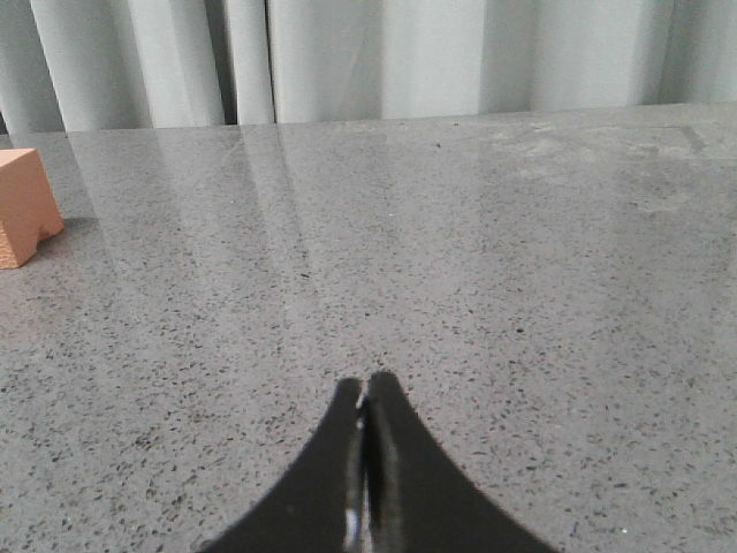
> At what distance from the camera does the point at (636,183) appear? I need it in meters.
Approx. 0.417 meters.
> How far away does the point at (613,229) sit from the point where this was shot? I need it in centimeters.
Approx. 35.5 centimeters.
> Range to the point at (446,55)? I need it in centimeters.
Approx. 60.2 centimeters.
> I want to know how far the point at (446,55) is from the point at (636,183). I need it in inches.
Approx. 10.6 inches.
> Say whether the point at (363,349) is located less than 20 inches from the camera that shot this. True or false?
True.
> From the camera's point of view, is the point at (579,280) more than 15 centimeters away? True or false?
True.
